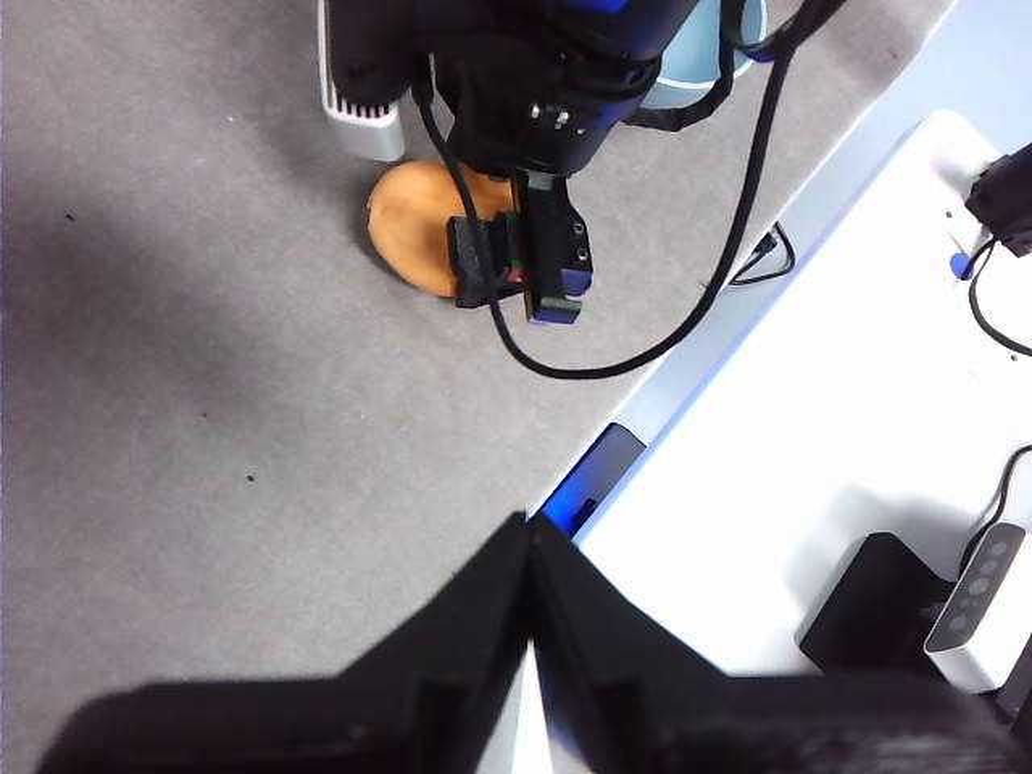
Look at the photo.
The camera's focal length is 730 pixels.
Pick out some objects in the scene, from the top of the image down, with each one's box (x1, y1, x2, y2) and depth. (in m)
- light blue cup: [642, 0, 768, 108]; 0.440 m
- white power strip: [318, 0, 405, 161]; 0.282 m
- white power strip: [924, 522, 1032, 693]; 0.317 m

